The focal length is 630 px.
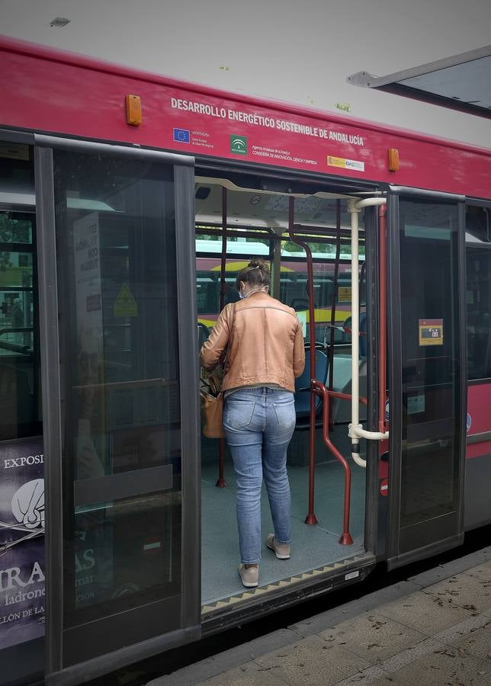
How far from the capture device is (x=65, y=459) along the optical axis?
2533mm

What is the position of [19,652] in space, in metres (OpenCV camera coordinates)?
(-0.89, 1.21, 2.46)

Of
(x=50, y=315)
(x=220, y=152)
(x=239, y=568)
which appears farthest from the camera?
(x=239, y=568)

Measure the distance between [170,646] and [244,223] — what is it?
12.1 ft

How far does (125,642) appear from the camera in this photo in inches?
107

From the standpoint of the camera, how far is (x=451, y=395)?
4.01 meters

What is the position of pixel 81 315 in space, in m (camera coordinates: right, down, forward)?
(-0.68, -0.11, 2.58)

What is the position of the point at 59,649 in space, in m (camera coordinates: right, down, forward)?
(-0.75, 1.24, 2.53)

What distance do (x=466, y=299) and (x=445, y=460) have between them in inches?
42.0

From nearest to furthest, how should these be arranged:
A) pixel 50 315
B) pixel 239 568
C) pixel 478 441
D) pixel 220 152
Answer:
pixel 50 315 < pixel 220 152 < pixel 239 568 < pixel 478 441

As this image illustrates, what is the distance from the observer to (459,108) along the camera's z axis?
14.0 ft

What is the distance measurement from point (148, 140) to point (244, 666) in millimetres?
2489

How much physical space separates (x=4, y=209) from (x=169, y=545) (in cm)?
161

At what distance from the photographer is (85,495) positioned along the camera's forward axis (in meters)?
2.60

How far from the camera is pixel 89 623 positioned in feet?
8.60

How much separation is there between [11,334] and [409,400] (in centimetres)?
237

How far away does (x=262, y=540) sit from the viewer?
13.6 ft

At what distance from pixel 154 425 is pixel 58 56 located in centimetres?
157

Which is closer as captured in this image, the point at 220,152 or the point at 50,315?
the point at 50,315

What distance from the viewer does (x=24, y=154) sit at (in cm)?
243

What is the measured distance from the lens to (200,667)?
3.04 meters

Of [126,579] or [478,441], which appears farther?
[478,441]

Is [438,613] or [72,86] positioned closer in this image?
[72,86]
